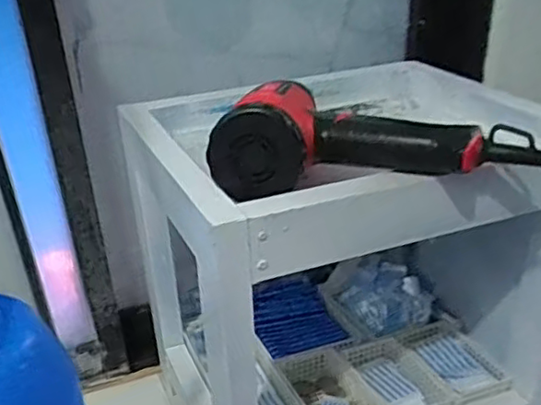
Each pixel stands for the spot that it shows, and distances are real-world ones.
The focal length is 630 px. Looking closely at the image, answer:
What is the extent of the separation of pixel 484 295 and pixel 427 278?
0.332 ft

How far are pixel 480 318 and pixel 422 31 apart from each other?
14.40 inches

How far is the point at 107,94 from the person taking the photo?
0.721 metres

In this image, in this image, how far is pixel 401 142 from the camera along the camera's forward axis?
0.468m

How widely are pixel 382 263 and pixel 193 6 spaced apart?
0.389 m

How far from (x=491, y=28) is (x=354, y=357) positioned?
0.439 meters

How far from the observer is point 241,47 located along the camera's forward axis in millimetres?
783

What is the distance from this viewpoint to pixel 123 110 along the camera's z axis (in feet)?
2.133

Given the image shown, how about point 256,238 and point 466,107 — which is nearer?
point 256,238

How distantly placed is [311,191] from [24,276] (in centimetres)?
41.2

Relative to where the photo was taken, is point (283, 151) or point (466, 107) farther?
point (466, 107)

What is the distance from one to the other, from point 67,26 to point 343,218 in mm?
395

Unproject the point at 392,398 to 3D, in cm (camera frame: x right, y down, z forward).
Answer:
(13.1, 21.1, 65.5)

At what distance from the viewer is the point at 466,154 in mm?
444

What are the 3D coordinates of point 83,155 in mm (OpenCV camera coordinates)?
(-201, -48, 690)

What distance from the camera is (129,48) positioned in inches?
28.40

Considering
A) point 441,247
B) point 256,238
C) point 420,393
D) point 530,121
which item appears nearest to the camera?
point 256,238

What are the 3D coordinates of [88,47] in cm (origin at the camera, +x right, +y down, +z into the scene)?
(-19.2, -15.9, 70.0)

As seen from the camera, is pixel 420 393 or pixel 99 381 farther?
pixel 99 381

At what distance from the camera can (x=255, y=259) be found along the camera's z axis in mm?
438

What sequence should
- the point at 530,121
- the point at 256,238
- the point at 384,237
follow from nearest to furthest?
the point at 256,238 < the point at 384,237 < the point at 530,121

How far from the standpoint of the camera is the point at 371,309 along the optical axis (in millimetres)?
789

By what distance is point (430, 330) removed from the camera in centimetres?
75.2
